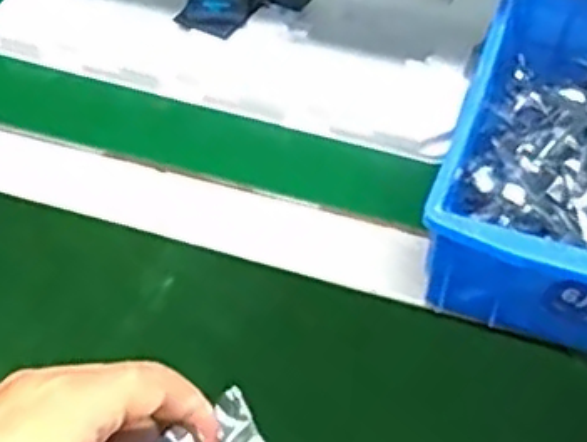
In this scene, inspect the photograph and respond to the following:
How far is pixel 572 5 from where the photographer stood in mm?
508

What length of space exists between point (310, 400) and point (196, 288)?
79 millimetres

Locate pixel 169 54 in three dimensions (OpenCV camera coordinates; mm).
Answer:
(-72, -97, 549)

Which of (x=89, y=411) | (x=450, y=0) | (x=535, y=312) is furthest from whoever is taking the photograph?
(x=450, y=0)

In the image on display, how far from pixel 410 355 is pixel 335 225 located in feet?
0.290

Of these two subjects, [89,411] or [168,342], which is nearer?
[89,411]

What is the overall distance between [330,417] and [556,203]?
14.0 centimetres

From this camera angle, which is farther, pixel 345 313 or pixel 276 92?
pixel 276 92

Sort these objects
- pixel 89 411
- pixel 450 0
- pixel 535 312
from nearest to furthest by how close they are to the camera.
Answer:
pixel 89 411
pixel 535 312
pixel 450 0

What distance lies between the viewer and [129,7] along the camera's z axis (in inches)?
22.87

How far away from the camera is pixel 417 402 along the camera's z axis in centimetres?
39.6

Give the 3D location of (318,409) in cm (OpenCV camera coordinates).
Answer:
(1.0, 7.7, 39.4)

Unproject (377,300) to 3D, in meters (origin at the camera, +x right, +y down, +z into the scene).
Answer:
(0.038, 0.036, 0.436)

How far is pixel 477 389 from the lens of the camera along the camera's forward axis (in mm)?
400

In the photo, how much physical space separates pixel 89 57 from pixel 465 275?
264 millimetres

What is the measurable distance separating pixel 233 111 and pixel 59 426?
0.263 meters

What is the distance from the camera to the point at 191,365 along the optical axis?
407mm

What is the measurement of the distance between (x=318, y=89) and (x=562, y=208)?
0.548ft

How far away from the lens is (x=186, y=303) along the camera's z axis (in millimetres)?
430

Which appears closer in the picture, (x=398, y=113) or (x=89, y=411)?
(x=89, y=411)

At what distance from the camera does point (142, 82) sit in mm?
530

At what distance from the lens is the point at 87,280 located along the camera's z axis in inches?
17.20

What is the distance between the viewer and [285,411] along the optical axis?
0.394 metres
